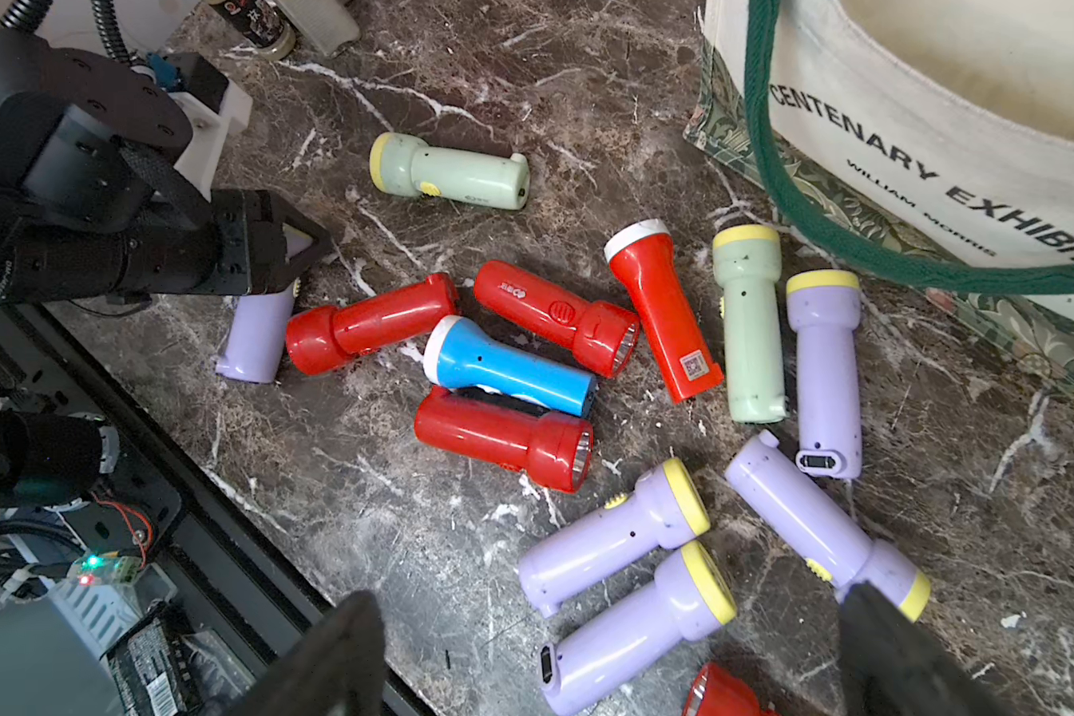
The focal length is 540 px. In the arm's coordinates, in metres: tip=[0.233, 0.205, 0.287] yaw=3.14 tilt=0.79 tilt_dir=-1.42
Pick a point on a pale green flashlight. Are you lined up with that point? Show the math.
Pale green flashlight: at (413, 170)
Spot straight below the gripper: (672, 535)
Offset right in the picture: about -0.193 m
Offset up in the picture: about 0.246 m
Picture right, in the arm's axes = (cos(yaw), sin(yaw)) = (cos(3.14), sin(3.14)) = (-1.000, 0.002)
Picture up, in the arm's axes = (-sin(yaw), cos(yaw)) = (-0.002, -1.000)
Move = offset right * picture right + offset up * picture up = -0.193 * (-1.000, 0.002) + 0.246 * (-0.002, -1.000) = (0.193, -0.246) m
New position = tip + move = (0.233, 0.205) + (0.193, -0.246) = (0.426, -0.041) m
Distance to move = sqrt(0.193^2 + (-0.246)^2) = 0.313 m
Lined up (within 0.02 m)? 0.313 >= 0.02, so no
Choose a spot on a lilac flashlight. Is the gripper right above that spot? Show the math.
Lilac flashlight: at (651, 520)
Spot straight below the gripper: (672, 535)
Offset right in the picture: about -0.012 m
Offset up in the picture: about 0.008 m
Picture right, in the arm's axes = (cos(yaw), sin(yaw)) = (cos(3.14), sin(3.14)) = (-1.000, 0.002)
Picture up, in the arm's axes = (-sin(yaw), cos(yaw)) = (-0.002, -1.000)
Move = offset right * picture right + offset up * picture up = -0.012 * (-1.000, 0.002) + 0.008 * (-0.002, -1.000) = (0.012, -0.008) m
New position = tip + move = (0.233, 0.205) + (0.012, -0.008) = (0.245, 0.197) m
Distance to move = sqrt(0.012^2 + (-0.008)^2) = 0.014 m
Lined up (within 0.02 m)? 0.014 < 0.02, so yes
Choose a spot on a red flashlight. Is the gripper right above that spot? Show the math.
Red flashlight: at (333, 333)
Spot straight below the gripper: (672, 535)
Offset right in the picture: about -0.242 m
Offset up in the picture: about 0.126 m
Picture right, in the arm's axes = (cos(yaw), sin(yaw)) = (cos(3.14), sin(3.14)) = (-1.000, 0.002)
Picture up, in the arm's axes = (-sin(yaw), cos(yaw)) = (-0.002, -1.000)
Move = offset right * picture right + offset up * picture up = -0.242 * (-1.000, 0.002) + 0.126 * (-0.002, -1.000) = (0.242, -0.126) m
New position = tip + move = (0.233, 0.205) + (0.242, -0.126) = (0.475, 0.079) m
Distance to move = sqrt(0.242^2 + (-0.126)^2) = 0.273 m
Lined up (within 0.02 m)? 0.273 >= 0.02, so no
